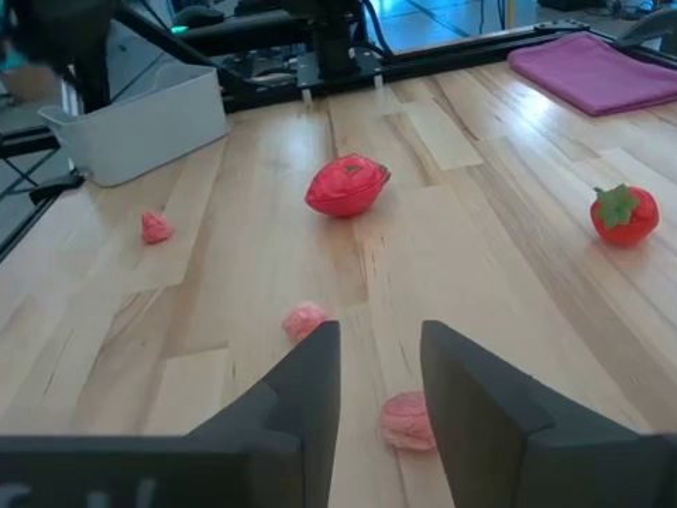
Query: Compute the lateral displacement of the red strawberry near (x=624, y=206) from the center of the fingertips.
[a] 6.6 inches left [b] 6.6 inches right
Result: [b] 6.6 inches right
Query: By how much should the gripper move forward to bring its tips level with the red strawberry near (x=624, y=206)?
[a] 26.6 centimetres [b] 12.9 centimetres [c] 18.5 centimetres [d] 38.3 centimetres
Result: [c] 18.5 centimetres
